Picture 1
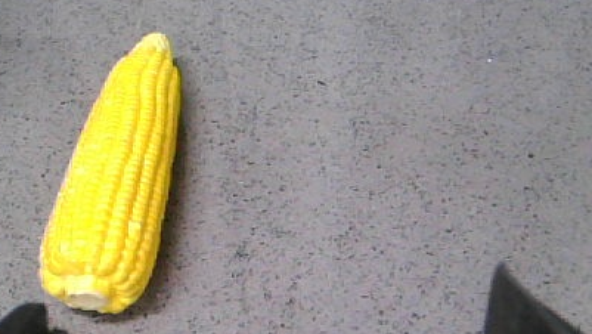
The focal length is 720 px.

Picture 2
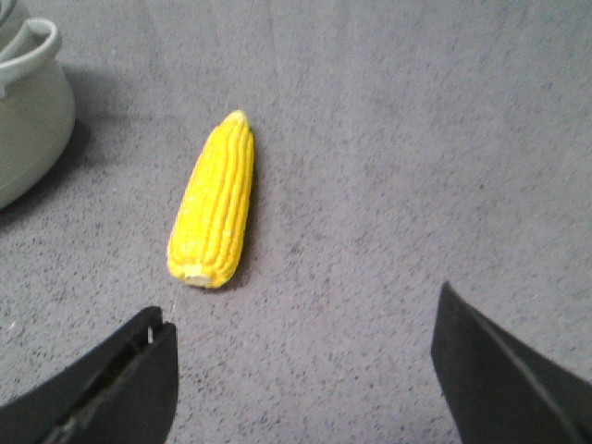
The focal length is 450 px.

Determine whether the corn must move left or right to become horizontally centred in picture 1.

Right

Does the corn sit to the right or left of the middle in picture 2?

Left

